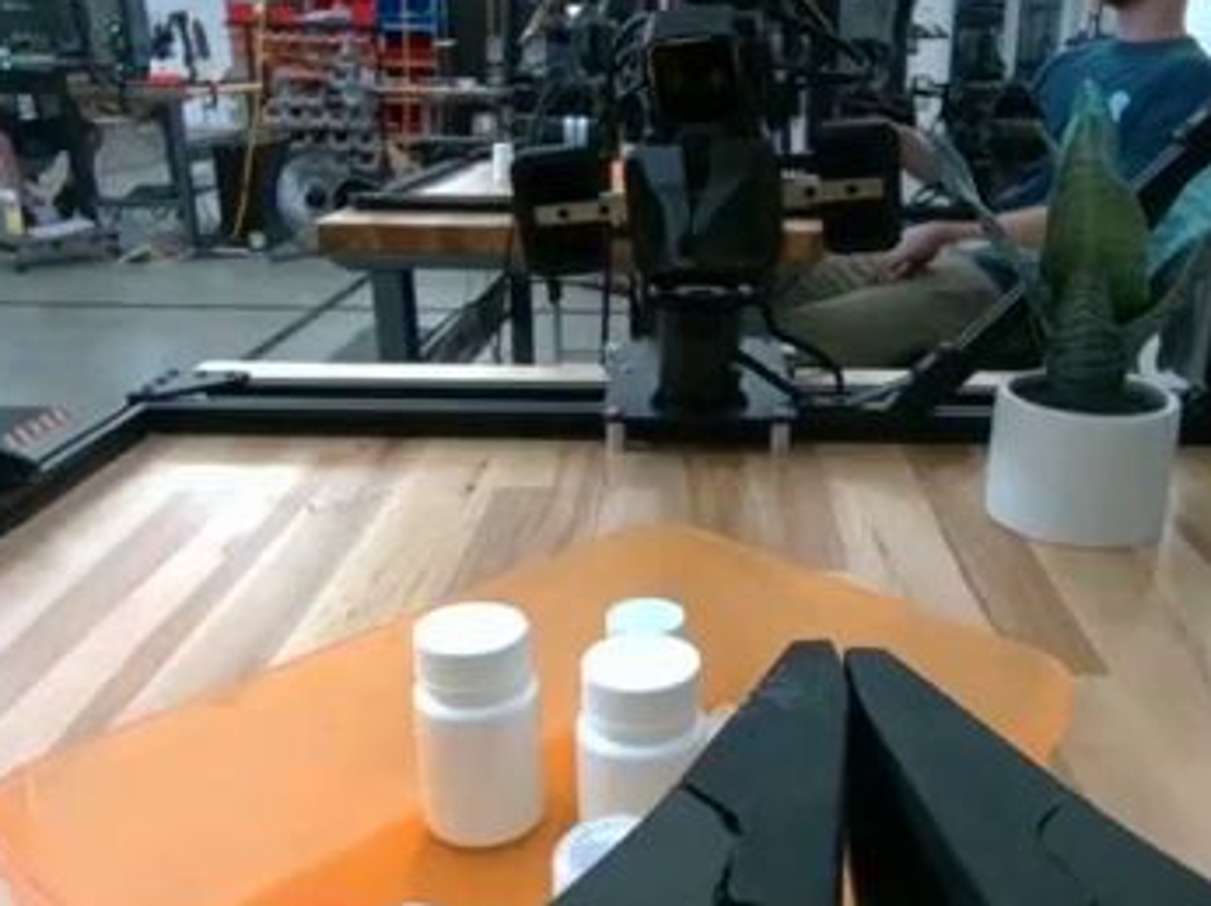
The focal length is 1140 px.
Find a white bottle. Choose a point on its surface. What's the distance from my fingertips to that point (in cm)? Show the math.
Where the fingertips would meet: at (852, 709), depth ≈ 11.0 cm
White bottle: at (477, 739), depth ≈ 35.8 cm
Forward = object depth - fingertip depth = 35.8 - 11.0 = 24.8 cm
Right of the fingertips ≈ -9.5 cm
Down from the fingertips ≈ 5.3 cm
Straight-line distance = √(forward² + right² + down²) = √(24.8² + (-9.5)² + 5.3²) = 27.1 cm
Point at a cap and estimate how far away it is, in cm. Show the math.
Location: (470, 655)
Edges: (414, 648), (530, 648)
Apparent size = 530 - 414 = 116 px
Real size ≈ 3.6 cm
Depth = focal length × real size / apparent size = 1140 × 3.6 / 116 = 35.4 cm
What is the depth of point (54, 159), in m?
4.71
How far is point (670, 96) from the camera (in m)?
0.54
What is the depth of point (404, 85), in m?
4.08
